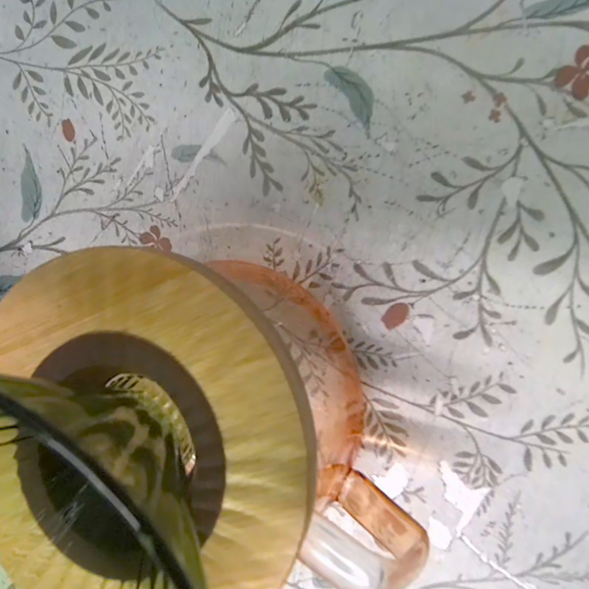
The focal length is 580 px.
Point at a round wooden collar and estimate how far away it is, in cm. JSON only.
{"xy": [103, 308], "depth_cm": 14.1}
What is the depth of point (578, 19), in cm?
18.4
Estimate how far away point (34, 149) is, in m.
0.262
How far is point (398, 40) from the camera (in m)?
0.204
